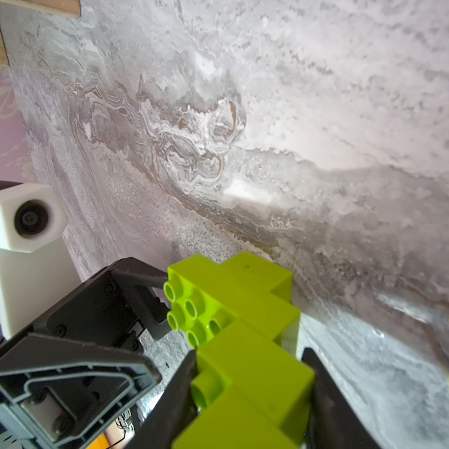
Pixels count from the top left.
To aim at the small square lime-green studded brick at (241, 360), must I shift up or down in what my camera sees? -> up
